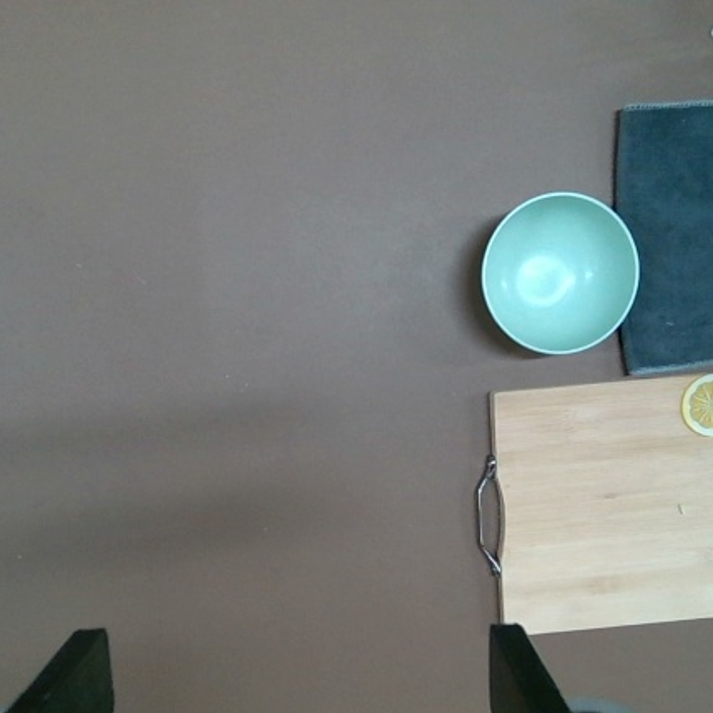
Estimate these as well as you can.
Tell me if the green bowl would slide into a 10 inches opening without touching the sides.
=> yep
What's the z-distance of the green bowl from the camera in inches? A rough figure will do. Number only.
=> 22
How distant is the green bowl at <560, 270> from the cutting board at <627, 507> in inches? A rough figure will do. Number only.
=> 9
